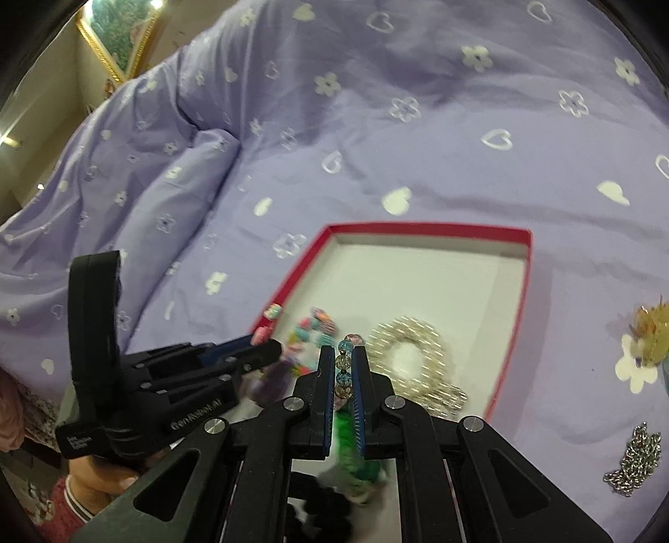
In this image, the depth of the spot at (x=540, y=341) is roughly 124 mm.
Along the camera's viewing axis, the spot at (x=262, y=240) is 358 mm out.
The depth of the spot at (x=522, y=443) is 96 mm.
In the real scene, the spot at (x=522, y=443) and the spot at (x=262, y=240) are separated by 372 mm, point to point.
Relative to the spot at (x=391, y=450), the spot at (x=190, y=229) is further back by 468 mm.
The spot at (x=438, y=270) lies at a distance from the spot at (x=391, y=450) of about 165 mm.
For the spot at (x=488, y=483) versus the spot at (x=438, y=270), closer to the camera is the spot at (x=488, y=483).
